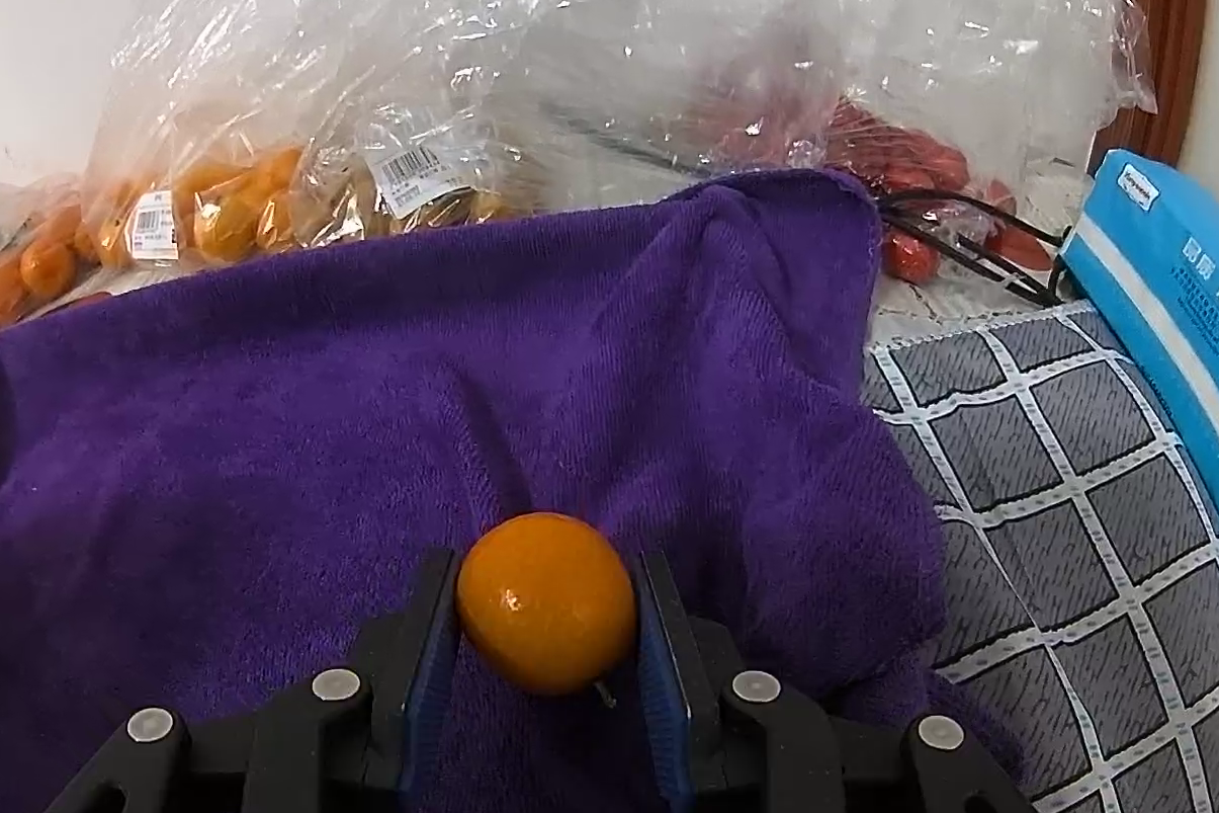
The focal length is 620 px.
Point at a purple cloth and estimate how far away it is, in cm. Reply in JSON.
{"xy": [210, 472], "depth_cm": 17.8}
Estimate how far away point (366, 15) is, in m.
0.239
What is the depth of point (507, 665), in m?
0.098
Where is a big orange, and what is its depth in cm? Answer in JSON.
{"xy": [542, 590], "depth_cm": 9.8}
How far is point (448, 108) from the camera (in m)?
0.220
